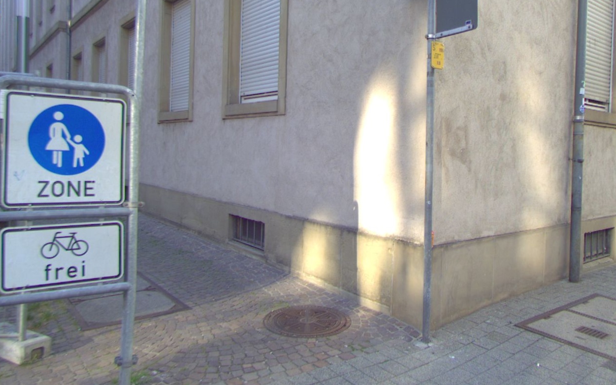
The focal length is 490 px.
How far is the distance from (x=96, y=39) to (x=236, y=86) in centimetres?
814

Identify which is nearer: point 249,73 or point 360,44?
point 360,44

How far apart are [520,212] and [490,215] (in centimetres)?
54

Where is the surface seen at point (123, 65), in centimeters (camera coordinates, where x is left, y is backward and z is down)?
(427, -1139, -284)

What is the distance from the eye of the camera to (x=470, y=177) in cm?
435

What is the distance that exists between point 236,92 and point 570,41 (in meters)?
4.36

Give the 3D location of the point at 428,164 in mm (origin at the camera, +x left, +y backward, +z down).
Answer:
(-972, -3910, -221)

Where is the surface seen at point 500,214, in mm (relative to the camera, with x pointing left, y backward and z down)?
(-1861, -4666, 201)

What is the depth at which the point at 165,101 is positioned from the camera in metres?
9.23

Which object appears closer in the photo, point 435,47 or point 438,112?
point 435,47

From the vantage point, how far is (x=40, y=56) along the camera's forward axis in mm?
19257

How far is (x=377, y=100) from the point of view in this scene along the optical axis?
452 cm

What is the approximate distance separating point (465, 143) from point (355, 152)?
3.51 feet

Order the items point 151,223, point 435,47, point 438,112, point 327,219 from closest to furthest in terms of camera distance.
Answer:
1. point 435,47
2. point 438,112
3. point 327,219
4. point 151,223

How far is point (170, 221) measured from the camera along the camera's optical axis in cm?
891

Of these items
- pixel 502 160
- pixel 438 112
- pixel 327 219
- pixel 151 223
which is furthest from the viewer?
pixel 151 223

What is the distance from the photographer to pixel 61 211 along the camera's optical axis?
35.4ft

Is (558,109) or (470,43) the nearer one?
(470,43)

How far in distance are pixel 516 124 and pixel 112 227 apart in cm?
722

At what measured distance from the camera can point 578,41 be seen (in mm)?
5442

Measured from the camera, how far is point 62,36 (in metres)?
16.0

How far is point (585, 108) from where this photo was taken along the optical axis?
538 cm

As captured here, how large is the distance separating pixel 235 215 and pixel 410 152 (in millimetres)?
3438
